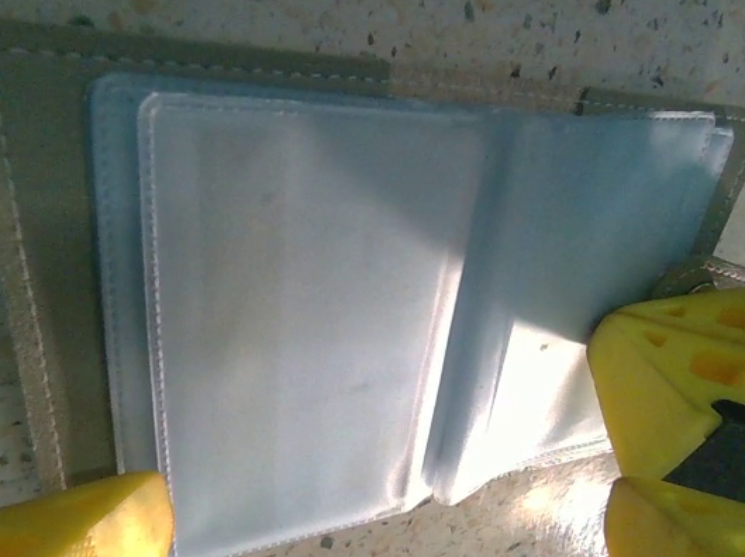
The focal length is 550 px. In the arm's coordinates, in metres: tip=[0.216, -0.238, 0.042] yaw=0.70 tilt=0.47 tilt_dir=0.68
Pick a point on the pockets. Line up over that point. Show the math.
Pockets: at (295, 319)
Going straight down, the gripper lands at: (333, 423)
Offset right in the image ≈ -0.006 m
Offset up in the image ≈ 0.026 m
Image right, in the arm's axes = (cos(yaw), sin(yaw)) = (cos(0.70), sin(0.70)) = (0.765, 0.644)
Image up, in the arm's axes = (-sin(yaw), cos(yaw)) = (-0.644, 0.765)
Move = offset right * image right + offset up * image up = -0.006 * (0.765, 0.644) + 0.026 * (-0.644, 0.765) = (-0.021, 0.016) m
Goal = tip + move = (0.216, -0.238) + (-0.021, 0.016) = (0.195, -0.222) m
Distance to move = sqrt((-0.021)^2 + 0.016^2) = 0.026 m
Lined up to begin with (within 0.02 m)? 0.026 >= 0.02, so no
